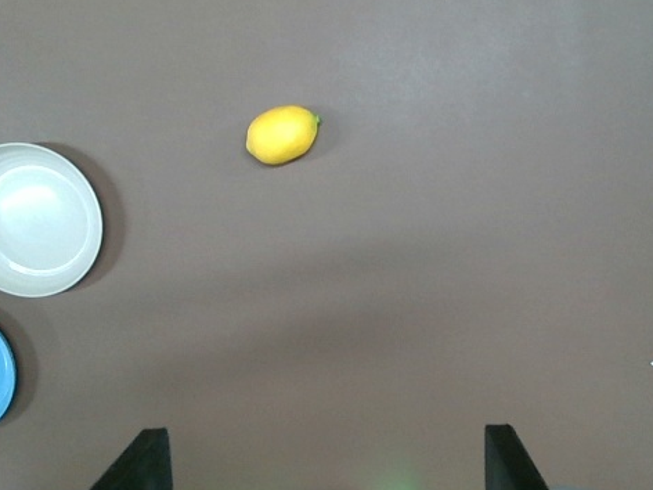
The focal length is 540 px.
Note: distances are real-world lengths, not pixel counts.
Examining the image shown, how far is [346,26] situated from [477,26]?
0.524ft

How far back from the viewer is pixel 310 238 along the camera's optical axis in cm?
69.9

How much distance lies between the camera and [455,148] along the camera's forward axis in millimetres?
661

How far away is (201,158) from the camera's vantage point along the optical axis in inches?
27.33

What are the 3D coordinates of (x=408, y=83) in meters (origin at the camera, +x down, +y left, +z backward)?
(-0.199, -0.102, -0.653)

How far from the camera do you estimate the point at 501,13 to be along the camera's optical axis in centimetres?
62.7

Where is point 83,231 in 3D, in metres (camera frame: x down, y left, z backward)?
(-0.017, 0.314, -0.716)

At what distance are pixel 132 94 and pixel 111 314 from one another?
0.959 ft

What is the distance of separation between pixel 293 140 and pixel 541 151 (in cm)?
30.7

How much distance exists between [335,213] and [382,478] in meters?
0.38

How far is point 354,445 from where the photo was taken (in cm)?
74.4

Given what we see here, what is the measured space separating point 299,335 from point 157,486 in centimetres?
58.2

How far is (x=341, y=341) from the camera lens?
719 mm

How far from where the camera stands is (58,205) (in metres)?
0.71

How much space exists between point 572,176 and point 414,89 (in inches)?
8.94

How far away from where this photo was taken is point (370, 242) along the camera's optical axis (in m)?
0.69

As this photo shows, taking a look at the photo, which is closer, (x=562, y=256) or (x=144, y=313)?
(x=562, y=256)

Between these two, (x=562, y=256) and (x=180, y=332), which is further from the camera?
(x=180, y=332)

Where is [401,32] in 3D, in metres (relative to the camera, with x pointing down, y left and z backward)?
(-0.259, -0.092, -0.643)

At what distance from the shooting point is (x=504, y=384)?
0.71 m
